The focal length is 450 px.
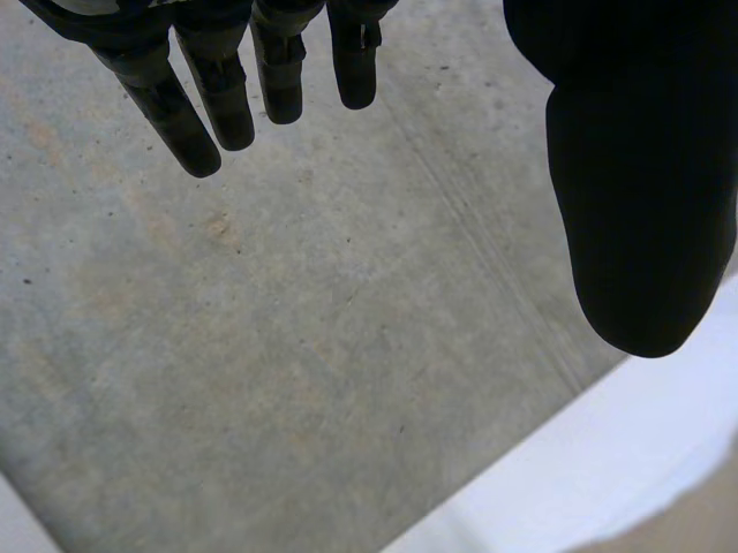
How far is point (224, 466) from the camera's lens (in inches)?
19.42

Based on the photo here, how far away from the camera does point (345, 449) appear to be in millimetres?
513

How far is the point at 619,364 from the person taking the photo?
56.4 centimetres

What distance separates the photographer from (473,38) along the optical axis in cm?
54.2

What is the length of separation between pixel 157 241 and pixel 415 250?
286 millimetres

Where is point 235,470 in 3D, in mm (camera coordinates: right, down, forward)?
(-148, 210, 495)

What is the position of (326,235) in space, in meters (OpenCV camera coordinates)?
(-0.049, -0.051, 0.514)

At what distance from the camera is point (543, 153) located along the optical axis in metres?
0.56

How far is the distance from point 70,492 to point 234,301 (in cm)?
26.0

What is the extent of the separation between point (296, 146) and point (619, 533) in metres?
0.55

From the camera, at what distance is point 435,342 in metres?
0.53

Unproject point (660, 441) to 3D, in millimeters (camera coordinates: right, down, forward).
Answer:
(318, 177, 491)

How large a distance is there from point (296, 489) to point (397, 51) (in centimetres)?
51.6

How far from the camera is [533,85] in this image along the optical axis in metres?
0.55

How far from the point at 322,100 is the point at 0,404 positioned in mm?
469

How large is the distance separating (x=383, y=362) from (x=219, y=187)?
0.27 metres

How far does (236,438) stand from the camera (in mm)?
496

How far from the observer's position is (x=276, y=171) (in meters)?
0.51
